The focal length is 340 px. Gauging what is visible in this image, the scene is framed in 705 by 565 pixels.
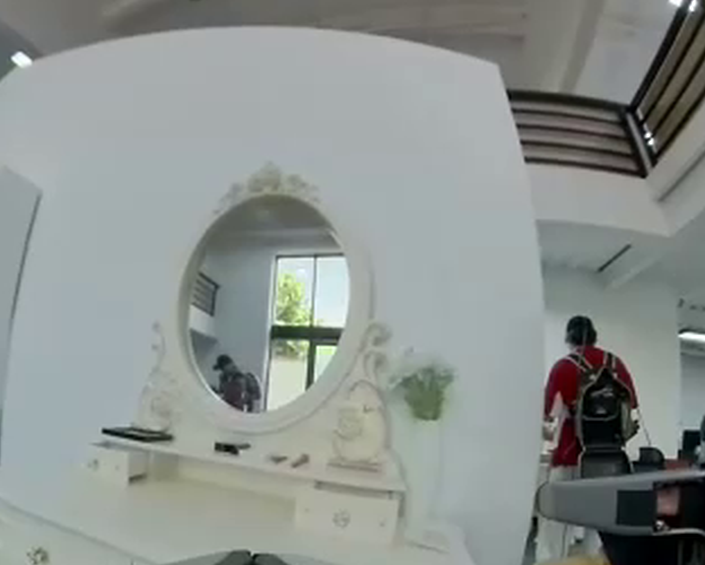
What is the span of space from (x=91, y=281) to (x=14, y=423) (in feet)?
2.360

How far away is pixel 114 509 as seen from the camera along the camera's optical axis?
38.3cm

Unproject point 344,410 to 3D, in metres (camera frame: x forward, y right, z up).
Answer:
(0.708, -0.008, -0.270)

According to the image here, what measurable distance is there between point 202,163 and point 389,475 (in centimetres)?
106.2

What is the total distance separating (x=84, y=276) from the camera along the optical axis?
1017 millimetres

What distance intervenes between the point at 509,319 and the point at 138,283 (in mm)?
1033

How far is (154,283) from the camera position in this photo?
948 millimetres

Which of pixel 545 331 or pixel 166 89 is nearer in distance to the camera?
pixel 545 331

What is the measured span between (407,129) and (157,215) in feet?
2.631

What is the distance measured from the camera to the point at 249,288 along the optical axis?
88.4cm

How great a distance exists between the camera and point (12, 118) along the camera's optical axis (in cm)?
164.2

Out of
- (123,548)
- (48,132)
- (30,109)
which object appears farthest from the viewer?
(30,109)

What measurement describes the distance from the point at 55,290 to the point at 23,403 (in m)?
0.492

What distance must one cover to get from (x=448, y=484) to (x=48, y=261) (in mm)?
1617

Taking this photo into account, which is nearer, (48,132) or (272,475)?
(272,475)

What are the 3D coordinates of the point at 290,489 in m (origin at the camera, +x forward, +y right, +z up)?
(0.657, -0.119, -0.454)

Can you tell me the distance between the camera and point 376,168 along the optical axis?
95.8cm

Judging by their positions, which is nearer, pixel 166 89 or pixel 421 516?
pixel 421 516

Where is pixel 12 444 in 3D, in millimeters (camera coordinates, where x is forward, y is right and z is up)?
(820, -1355, -578)

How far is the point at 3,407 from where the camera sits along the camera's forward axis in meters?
0.883

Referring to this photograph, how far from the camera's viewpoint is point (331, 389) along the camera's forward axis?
2.394ft

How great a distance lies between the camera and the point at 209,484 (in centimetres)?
64.5

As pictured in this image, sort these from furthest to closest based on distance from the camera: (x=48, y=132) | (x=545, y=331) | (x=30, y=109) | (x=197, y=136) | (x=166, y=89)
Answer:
(x=30, y=109) → (x=48, y=132) → (x=166, y=89) → (x=197, y=136) → (x=545, y=331)
